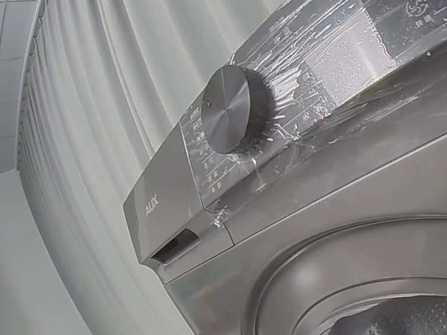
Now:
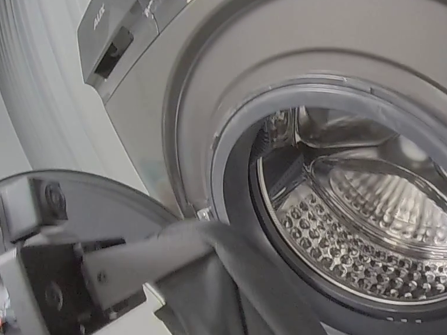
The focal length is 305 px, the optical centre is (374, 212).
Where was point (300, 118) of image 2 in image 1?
hidden
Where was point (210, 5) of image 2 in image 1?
[296, 233]
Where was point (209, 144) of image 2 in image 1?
out of view
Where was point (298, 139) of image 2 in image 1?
hidden
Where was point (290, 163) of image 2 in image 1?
hidden
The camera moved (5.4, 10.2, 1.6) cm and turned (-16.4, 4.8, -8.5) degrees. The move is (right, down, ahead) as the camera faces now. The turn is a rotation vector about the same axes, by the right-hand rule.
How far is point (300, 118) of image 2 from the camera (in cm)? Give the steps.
In image 1: hidden, so can't triangulate
Estimated depth ≈ 57.8 cm
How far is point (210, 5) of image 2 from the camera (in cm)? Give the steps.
In image 1: (296, 233)
Lens distortion: too large to triangulate
Estimated depth ≈ 18.7 cm
